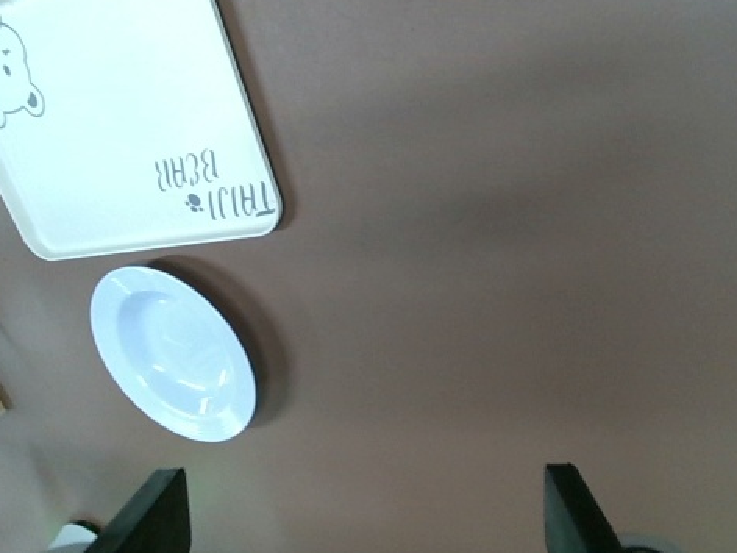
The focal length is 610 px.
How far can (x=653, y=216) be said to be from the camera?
402 millimetres

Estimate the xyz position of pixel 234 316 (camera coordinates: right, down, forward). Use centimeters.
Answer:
(-13.7, 4.1, 64.0)

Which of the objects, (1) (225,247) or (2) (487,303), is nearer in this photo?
(2) (487,303)

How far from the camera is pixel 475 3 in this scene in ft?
1.30

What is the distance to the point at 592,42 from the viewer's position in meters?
0.37

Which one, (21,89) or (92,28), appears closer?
(92,28)

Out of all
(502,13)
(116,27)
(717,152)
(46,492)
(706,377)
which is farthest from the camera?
(46,492)

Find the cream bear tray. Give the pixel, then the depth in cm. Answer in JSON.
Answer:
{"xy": [94, 96], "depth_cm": 58.7}

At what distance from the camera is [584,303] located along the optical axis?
45.4 cm

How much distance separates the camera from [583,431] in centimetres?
50.6

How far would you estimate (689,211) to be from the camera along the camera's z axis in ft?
1.28

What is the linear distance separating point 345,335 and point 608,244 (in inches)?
10.26

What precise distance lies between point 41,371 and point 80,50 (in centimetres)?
49.4

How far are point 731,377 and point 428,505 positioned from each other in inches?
13.12

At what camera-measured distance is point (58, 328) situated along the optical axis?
0.80m

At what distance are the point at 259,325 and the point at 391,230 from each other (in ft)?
0.65

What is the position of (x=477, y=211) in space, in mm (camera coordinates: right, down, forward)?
(84, -50, 462)

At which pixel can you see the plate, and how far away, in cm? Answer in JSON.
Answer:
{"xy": [172, 353], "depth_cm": 69.7}

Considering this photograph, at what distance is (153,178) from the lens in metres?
0.60
